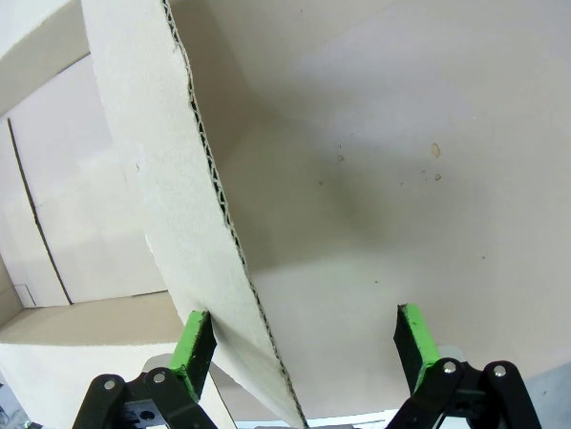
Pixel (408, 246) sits 28.2 centimeters from the camera.
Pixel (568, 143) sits 23.2 centimeters from the camera.
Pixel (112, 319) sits 29.1 centimeters from the camera.
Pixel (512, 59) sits 22.2 centimeters from the camera.
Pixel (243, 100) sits 26.6 centimeters from the camera.
